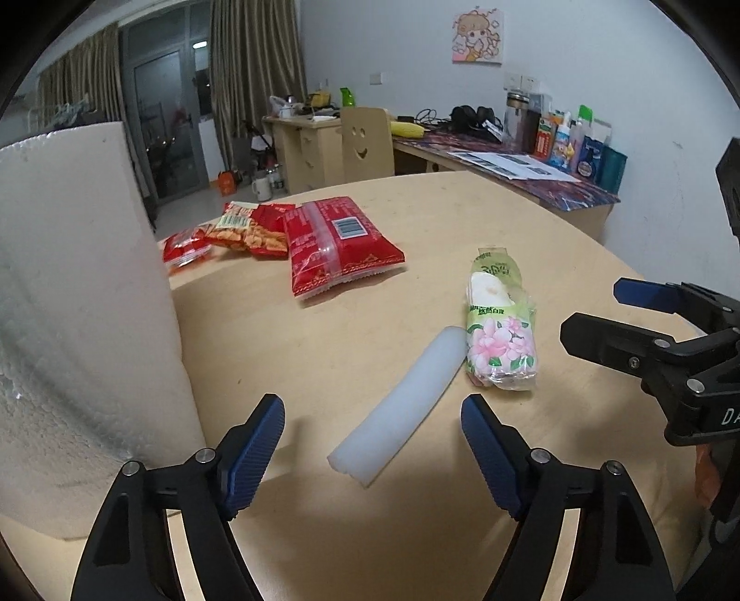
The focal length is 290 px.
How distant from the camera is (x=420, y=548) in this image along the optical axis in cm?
9.5

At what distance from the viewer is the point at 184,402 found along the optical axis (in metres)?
0.120

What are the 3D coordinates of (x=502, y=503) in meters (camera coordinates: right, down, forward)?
(0.039, 0.054, 0.066)

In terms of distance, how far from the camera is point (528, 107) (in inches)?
24.80

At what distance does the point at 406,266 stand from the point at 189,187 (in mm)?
3672

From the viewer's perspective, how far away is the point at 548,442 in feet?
0.417

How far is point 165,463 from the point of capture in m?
0.083

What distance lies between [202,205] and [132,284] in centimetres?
300.2

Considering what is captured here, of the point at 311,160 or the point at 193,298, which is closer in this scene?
the point at 193,298

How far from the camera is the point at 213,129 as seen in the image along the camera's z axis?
2.320m

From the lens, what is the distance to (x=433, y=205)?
0.337 meters

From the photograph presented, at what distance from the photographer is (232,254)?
26.0 centimetres

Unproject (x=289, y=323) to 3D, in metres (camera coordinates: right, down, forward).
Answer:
(-0.057, 0.001, 0.192)

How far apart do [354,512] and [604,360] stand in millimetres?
123

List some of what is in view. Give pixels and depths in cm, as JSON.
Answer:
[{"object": "tissue pack", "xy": [502, 338], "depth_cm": 14.3}, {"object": "white foam stick", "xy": [403, 407], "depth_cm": 13.7}, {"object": "round wooden table", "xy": [463, 222], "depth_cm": 30.5}]

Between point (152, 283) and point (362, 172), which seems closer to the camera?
point (152, 283)

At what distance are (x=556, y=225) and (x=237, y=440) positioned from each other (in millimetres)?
430

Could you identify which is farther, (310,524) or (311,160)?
(311,160)
